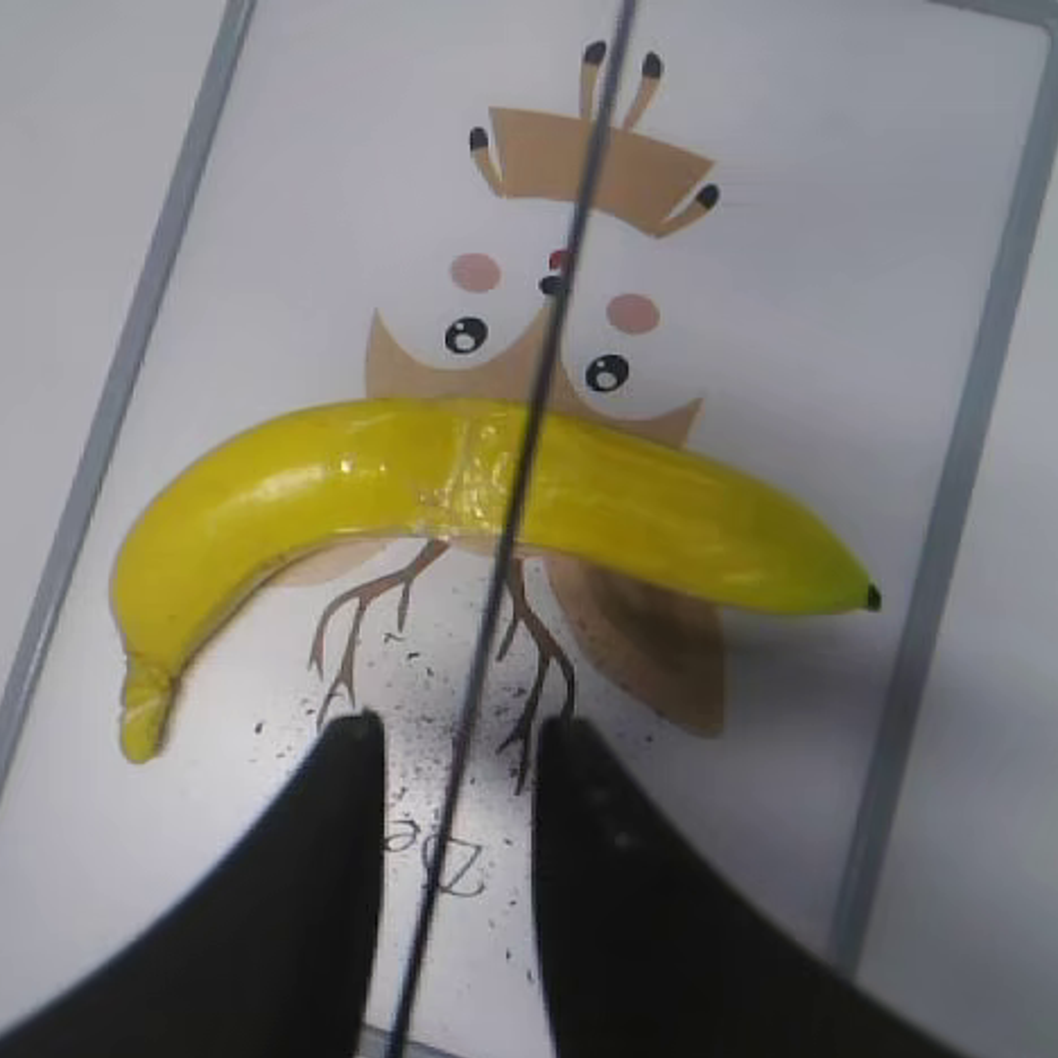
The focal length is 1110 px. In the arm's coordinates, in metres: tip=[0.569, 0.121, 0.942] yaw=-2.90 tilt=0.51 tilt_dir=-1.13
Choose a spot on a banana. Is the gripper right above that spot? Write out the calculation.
Banana: pixel (367, 469)
Spot straight below the gripper: (521, 728)
Error right in the image: about -0.034 m
Error up in the image: about 0.062 m
Image right, in the arm's axes = (cos(yaw), sin(yaw)) = (cos(-2.90), sin(-2.90)) = (-0.971, -0.239)
Image up, in the arm's axes = (-sin(yaw), cos(yaw)) = (0.239, -0.971)
Move = error right * image right + error up * image up = -0.034 * (-0.971, -0.239) + 0.062 * (0.239, -0.971) = (0.048, -0.052) m
Target = tip + move = (0.569, 0.121) + (0.048, -0.052) = (0.617, 0.069) m
Distance to move = sqrt(0.048^2 + (-0.052)^2) = 0.071 m
Lined up (within 0.02 m)? 0.071 >= 0.02, so no
